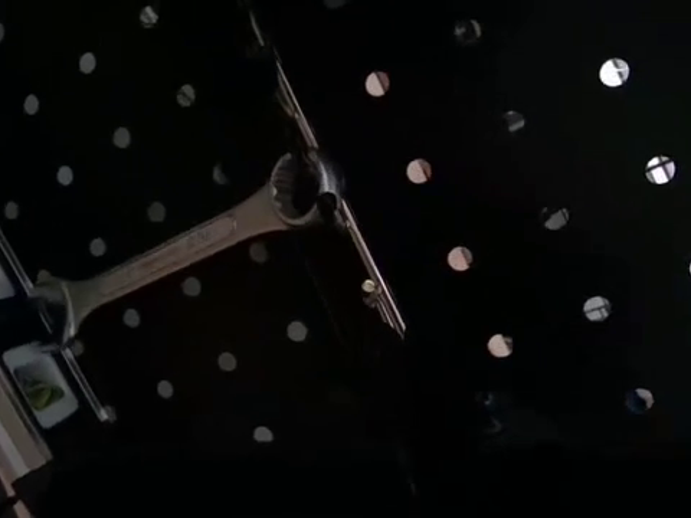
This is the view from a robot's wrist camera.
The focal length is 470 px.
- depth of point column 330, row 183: 16.1 centimetres
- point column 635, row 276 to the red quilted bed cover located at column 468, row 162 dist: red quilted bed cover not found
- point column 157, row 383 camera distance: 19.3 centimetres
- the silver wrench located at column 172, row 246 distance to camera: 18.4 centimetres
